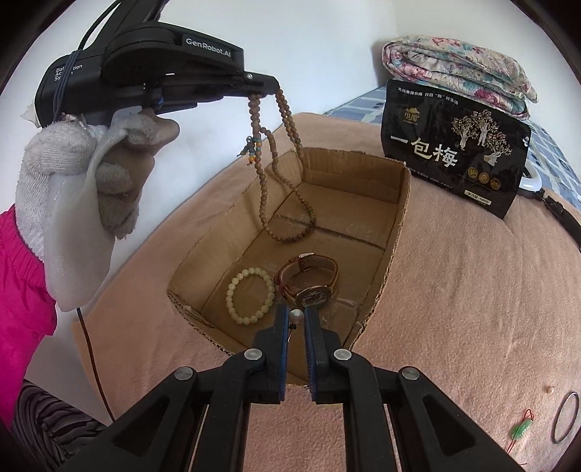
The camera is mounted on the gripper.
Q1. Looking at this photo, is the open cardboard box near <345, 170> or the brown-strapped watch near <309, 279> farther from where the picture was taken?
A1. The open cardboard box.

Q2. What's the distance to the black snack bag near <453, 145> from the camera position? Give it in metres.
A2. About 0.231 m.

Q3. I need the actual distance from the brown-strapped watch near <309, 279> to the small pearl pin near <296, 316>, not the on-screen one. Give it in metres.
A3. About 0.103 m.

